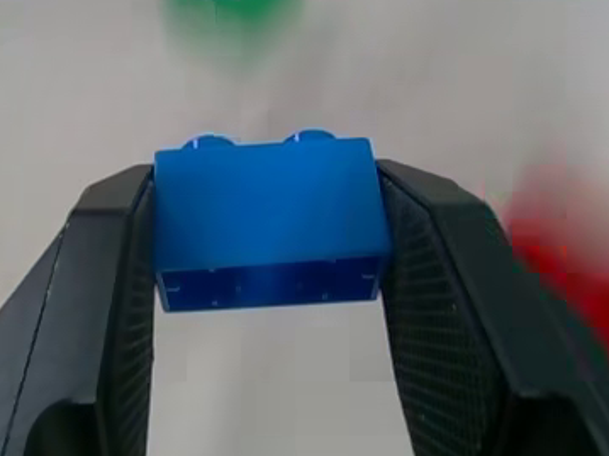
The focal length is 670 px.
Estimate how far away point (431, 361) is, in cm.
7.4
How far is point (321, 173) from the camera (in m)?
0.093
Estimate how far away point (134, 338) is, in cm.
7.3
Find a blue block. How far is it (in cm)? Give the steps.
Pixel: (270, 219)
Edge pixels: (266, 143), (274, 305)
Size in the image = √((274 − 266)² + (305 − 143)²) = 162 px
Real size ≈ 2.3 cm
Distance from the camera = focal length × real size / size in the image = 670 × 2.3 / 162 = 9.5 cm
